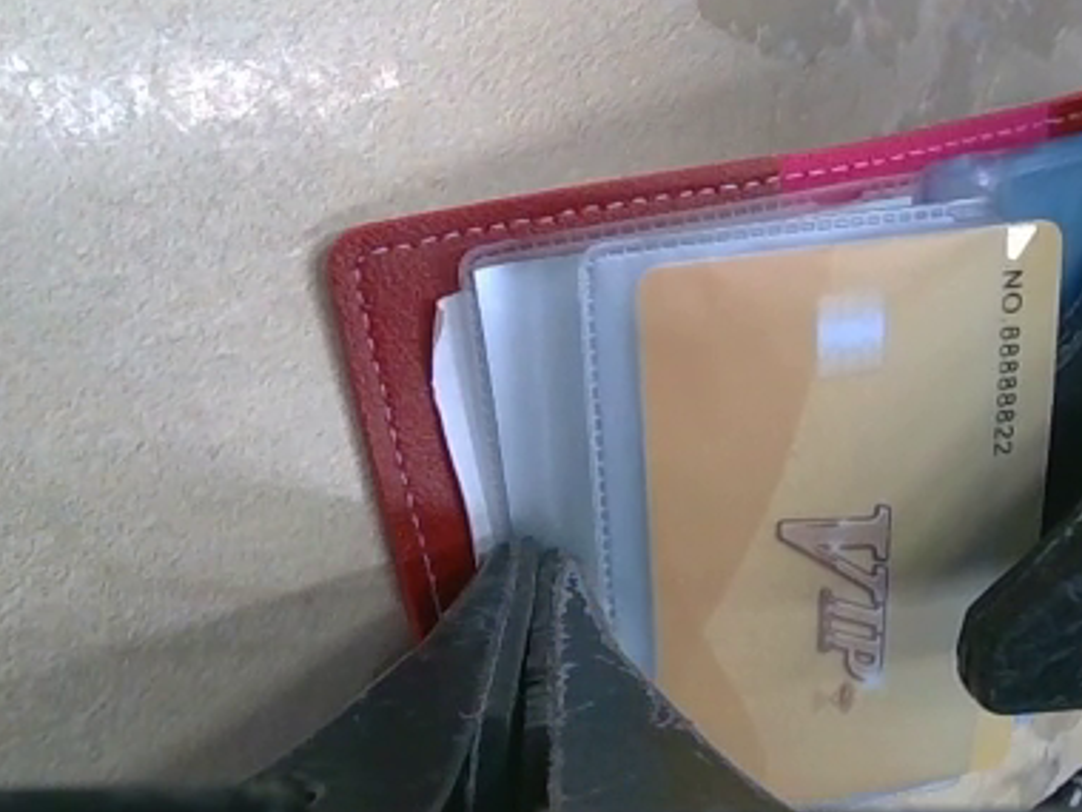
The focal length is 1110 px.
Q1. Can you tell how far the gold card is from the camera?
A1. ~0.142m

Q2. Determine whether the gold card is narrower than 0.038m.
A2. no

